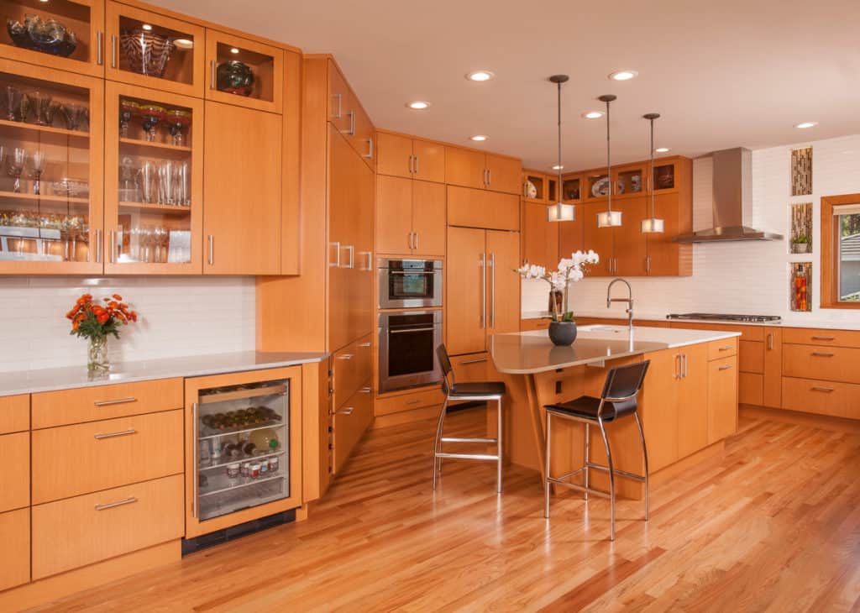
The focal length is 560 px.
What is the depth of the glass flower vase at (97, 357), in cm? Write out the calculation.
Edges: (96, 337), (100, 376)
Actual size ≈ 18.5 cm
Size in the image = √((100 - 96)² + (376 - 337)²) = 39 px
Distance from the camera = focal length · actual size / size in the image = 560 · 18.5 / 39 = 265.6 cm
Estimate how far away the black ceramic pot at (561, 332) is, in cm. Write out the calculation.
Edges: (548, 333), (577, 333)
Actual size ≈ 18.5 cm
Size in the image = 577 - 548 = 29 px
Distance from the camera = focal length · actual size / size in the image = 560 · 18.5 / 29 = 357.2 cm
